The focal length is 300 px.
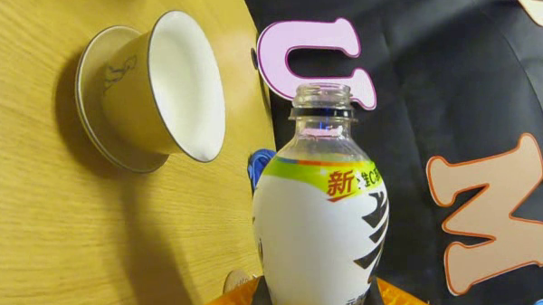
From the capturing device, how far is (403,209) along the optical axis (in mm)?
624

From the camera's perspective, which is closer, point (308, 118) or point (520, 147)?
point (308, 118)

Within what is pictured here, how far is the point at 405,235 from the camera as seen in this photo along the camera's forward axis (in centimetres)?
60.7

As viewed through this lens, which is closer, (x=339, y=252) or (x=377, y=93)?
(x=339, y=252)

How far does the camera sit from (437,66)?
2.260ft

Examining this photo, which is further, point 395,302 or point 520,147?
point 520,147

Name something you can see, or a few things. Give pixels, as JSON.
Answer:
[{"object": "teacup", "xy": [162, 89]}]

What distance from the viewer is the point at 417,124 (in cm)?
66.9

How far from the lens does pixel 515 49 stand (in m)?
0.60

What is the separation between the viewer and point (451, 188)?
0.57 m

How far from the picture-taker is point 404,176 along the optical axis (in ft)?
2.11

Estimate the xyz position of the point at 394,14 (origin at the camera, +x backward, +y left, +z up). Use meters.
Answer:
(-0.726, -0.356, 0.485)

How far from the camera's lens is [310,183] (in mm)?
111

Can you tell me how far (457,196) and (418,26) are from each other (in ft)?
1.92

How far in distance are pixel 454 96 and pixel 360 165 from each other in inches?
28.51

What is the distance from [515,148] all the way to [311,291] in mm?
718

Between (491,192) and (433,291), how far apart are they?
12.65 inches

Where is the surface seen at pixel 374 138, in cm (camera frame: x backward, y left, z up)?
(-70.3, -26.4, 4.3)
